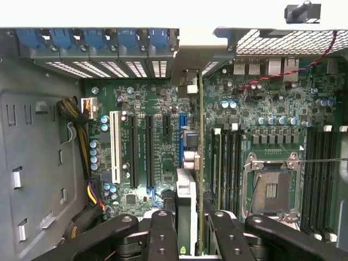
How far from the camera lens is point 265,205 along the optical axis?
0.28 metres

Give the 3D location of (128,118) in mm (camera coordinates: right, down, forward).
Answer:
(-54, -18, 257)

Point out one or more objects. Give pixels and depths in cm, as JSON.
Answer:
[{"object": "gpu", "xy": [187, 190], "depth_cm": 13.0}, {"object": "open processor socket", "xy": [271, 187], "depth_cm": 27.7}]

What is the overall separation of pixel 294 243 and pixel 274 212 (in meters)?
0.22

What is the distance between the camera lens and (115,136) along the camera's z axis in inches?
9.78

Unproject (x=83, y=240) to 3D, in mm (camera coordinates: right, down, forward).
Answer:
(-35, 42, 83)

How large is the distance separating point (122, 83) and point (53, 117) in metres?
0.09

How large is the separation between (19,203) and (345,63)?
0.37 meters

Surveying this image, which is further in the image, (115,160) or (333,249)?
(115,160)

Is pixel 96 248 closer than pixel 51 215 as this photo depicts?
Yes

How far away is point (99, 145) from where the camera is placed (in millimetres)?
260

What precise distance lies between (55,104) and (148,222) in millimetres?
149

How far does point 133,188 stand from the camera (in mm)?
268

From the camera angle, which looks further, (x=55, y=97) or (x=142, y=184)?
(x=142, y=184)

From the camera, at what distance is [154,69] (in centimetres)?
19.9

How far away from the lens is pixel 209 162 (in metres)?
0.27

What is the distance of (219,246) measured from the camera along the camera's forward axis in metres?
0.08

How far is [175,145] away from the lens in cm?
26.6
